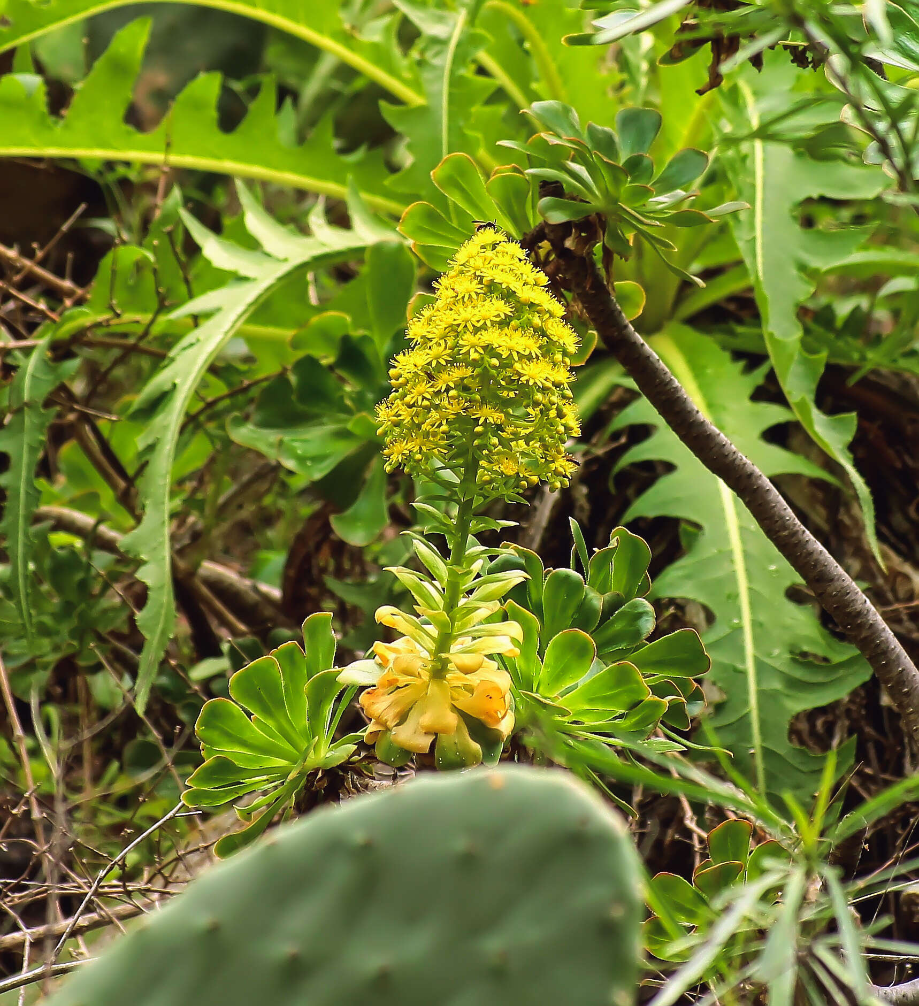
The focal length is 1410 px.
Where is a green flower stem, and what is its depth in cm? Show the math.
Position in the image: (455, 566)
Opposite edges: (437, 676), (471, 453)
Apparent span = √((471 - 437)² + (676 - 453)²) = 226 px
True span ≈ 12.9 cm
Distance = focal length · true span / apparent span = 1410 · 12.9 / 226 = 80.5 cm
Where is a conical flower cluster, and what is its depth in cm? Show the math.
Position in the image: (486, 375)
Opposite edges: (480, 488), (498, 232)
Apparent span = √((498 - 480)² + (488 - 232)²) = 257 px
True span ≈ 14.2 cm
Distance = focal length · true span / apparent span = 1410 · 14.2 / 257 = 77.9 cm
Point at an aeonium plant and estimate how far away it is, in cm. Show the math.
Position in the image: (476, 461)
Opposite edges: (436, 762), (504, 239)
Apparent span = √((504 - 436)² + (762 - 239)²) = 527 px
True span ≈ 29.6 cm
Distance = focal length · true span / apparent span = 1410 · 29.6 / 527 = 79.2 cm
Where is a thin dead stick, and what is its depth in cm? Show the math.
Position in the image: (104, 875)
Opposite edges: (50, 962), (180, 801)
Apparent span = √((180 - 50)² + (962 - 801)²) = 207 px
True span ≈ 13.2 cm
Distance = focal length · true span / apparent span = 1410 · 13.2 / 207 = 89.9 cm
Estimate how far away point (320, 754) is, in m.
0.852
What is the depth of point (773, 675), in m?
1.142
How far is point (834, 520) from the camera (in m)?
1.341
